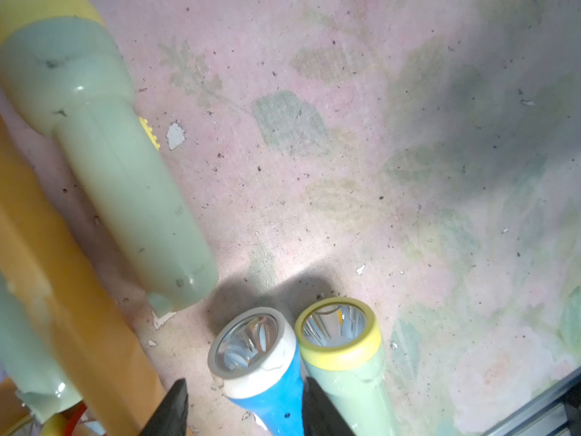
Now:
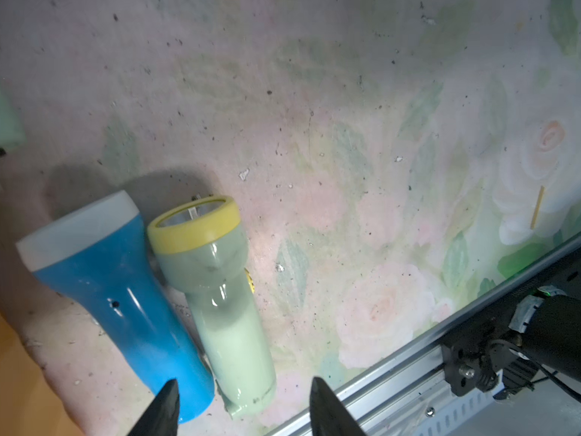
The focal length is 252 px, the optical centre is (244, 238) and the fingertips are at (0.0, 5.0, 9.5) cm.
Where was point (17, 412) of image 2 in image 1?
out of view
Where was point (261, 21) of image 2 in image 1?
[373, 142]
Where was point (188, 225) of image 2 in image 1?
[350, 349]
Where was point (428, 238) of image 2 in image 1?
[541, 298]
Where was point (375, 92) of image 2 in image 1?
[478, 177]
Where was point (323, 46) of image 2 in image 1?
[428, 149]
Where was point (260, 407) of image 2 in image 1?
out of view
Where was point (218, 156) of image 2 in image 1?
[338, 258]
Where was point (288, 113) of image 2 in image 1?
[398, 211]
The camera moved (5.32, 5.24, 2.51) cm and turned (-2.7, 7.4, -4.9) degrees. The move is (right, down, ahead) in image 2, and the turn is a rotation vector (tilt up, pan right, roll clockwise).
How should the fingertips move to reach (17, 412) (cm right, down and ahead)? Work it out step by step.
Same point in image 1: out of view, so can't triangulate
Depth ≈ 10.7 cm
Right of the camera ≈ -9.7 cm
Down from the camera ≈ 6.9 cm
From the fingertips = (right, down, depth) - fingertips = (-9.7, 6.9, 10.7) - (0.0, 5.0, 9.5) = (-9.7, 1.9, 1.2) cm
Between the fingers? no
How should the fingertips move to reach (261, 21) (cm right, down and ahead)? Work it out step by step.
Same point in image 1: (373, 142)
Lens distortion: small
With the camera's turn undone = (373, 142) rotated by (2.7, -7.4, 4.9) degrees = (344, 144)
Shift in y = 144 - 21 = 123 px
Pixels from centre = 144 - 238 = -94 px
Depth = (focal length × move down - pixels from centre × move ahead) / shift = (252 × 5.24 - (-94) × 2.51) / 123 = (1320.48 - (-235.94)) / 123 = 1556.42 / 123 = 12.7 cm
Right of the camera ≈ 0.8 cm
Down from the camera ≈ -10.3 cm
From the fingertips = (right, down, depth) - fingertips = (0.8, -10.3, 12.7) - (0.0, 5.0, 9.5) = (0.8, -15.3, 3.2) cm
Between the fingers? no
